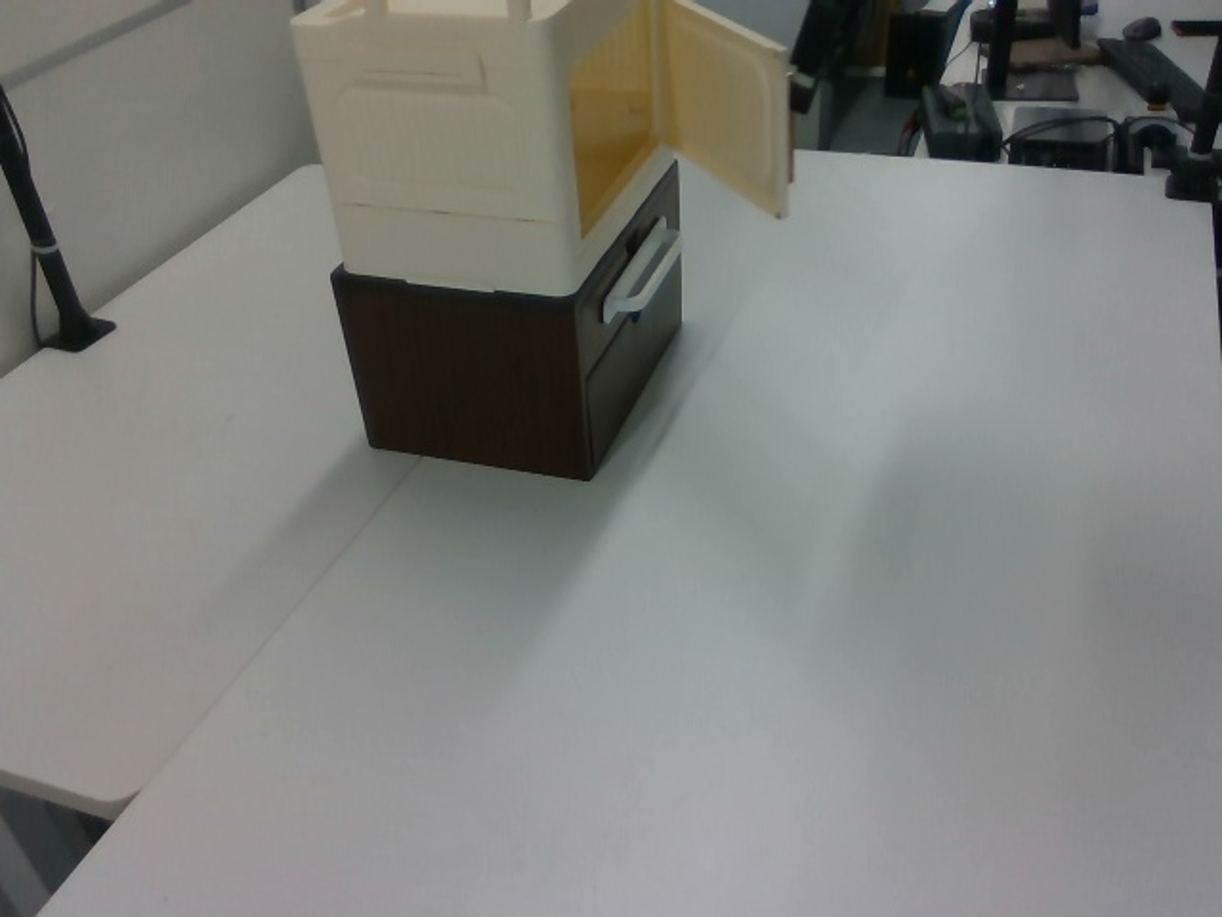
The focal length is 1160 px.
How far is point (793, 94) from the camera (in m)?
1.015
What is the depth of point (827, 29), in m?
0.957
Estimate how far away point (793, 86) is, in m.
1.018
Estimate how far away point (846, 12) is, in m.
0.977
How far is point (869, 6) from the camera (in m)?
1.007
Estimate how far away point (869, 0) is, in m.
1.005
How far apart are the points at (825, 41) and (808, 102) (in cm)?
6.7
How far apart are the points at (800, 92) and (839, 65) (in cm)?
9.9
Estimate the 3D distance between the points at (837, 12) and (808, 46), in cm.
5.1
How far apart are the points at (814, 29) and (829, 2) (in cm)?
2.4
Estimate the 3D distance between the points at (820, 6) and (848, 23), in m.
0.047
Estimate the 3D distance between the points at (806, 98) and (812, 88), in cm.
0.9
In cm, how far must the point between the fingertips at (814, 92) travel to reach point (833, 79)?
4.3
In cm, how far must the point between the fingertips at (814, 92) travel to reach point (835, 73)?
4.4
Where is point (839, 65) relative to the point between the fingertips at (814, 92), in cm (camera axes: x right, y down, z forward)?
2.7, -3.1, 2.0
